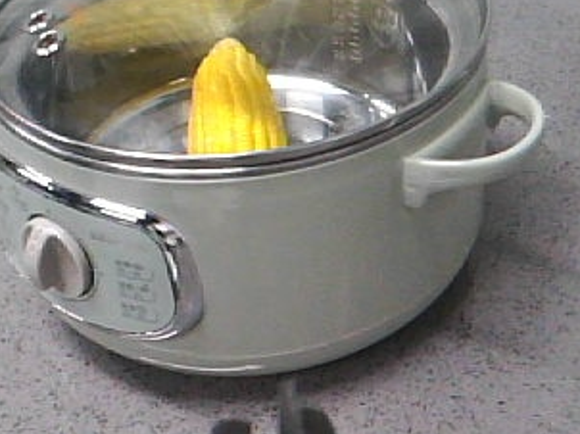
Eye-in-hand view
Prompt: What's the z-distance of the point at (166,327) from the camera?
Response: Approximately 15.8 inches.

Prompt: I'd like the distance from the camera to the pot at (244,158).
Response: Approximately 14.1 inches.

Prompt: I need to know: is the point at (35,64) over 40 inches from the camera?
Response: No.

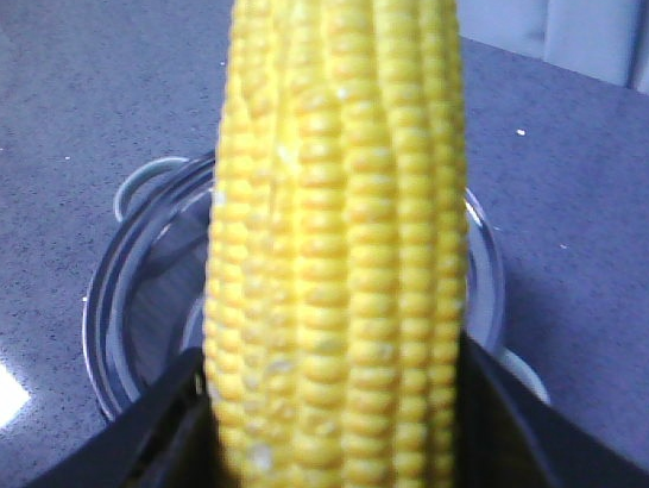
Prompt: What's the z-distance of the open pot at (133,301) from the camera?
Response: Approximately 14.1 inches.

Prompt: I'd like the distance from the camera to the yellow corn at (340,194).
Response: Approximately 3.7 inches.

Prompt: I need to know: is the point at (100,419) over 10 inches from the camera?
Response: Yes.

